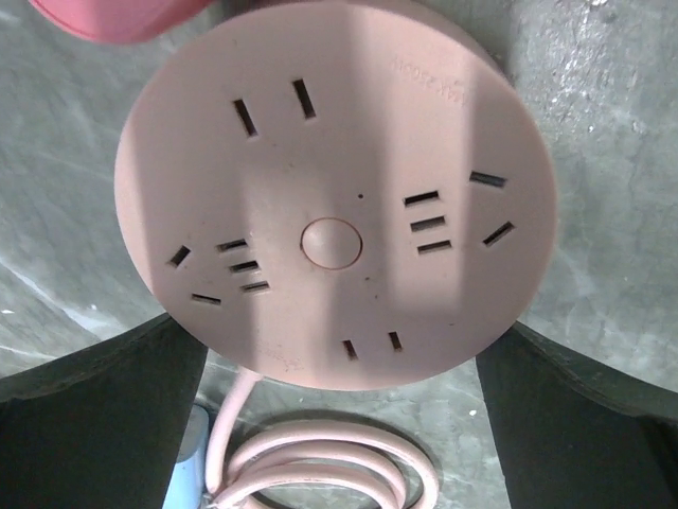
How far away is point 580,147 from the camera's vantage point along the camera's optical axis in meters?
0.116

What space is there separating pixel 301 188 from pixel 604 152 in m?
0.080

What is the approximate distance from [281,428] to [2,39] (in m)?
0.156

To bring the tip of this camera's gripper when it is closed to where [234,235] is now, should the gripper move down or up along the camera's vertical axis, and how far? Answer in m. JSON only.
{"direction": "up", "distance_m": 0.023}

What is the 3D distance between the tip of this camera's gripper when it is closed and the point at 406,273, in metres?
0.049

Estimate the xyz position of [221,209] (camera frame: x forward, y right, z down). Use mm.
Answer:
(102, -26, -10)

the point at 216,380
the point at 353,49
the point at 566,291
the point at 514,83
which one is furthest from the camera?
the point at 216,380

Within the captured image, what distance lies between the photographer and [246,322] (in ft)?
0.387

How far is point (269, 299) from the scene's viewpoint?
11.3cm

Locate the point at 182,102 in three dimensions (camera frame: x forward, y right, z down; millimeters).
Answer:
(90, -30, -30)

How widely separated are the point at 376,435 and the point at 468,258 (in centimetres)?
11.1

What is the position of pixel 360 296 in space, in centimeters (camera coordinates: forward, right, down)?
(11.0, 0.5, 1.0)

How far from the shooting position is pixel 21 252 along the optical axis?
0.156 metres

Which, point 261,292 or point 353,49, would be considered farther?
point 261,292

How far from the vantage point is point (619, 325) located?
0.147m

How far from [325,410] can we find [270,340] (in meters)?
0.079

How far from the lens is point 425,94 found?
3.34 inches

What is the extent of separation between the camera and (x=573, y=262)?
13.5cm

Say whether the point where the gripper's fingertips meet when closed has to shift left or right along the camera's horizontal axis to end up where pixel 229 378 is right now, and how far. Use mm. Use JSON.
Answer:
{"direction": "left", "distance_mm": 43}

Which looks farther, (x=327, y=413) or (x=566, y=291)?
(x=327, y=413)

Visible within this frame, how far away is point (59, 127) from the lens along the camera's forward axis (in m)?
0.129

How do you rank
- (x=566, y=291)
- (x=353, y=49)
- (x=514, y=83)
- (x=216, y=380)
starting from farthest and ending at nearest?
1. (x=216, y=380)
2. (x=566, y=291)
3. (x=514, y=83)
4. (x=353, y=49)

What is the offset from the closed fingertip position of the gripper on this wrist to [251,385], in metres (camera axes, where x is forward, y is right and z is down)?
(0.023, -0.033, 0.031)

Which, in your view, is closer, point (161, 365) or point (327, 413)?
point (161, 365)

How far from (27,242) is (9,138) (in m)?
0.036

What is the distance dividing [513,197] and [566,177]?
3.8 cm

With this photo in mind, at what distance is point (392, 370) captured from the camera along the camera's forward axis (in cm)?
12.2
